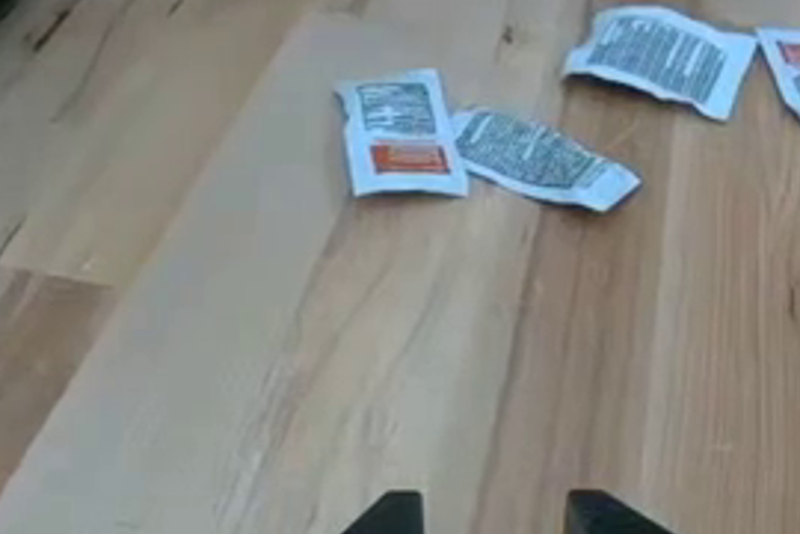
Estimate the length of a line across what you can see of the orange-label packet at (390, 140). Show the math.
Real size ≈ 3.2 cm
Endpoints: (348, 148), (450, 130)
Size in pixels = √((450 - 348)² + (148 - 130)²) = 104 px
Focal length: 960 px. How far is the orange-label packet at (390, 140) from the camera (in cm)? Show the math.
Distance from the camera = focal length × real size / size in pixels = 960 × 3.2 / 104 = 29.5 cm
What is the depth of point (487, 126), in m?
0.294
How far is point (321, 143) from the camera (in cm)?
28.9
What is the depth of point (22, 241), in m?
0.259
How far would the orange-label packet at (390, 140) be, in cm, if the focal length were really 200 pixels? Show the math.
Distance from the camera = focal length × real size / size in pixels = 200 × 3.2 / 104 = 6.2 cm
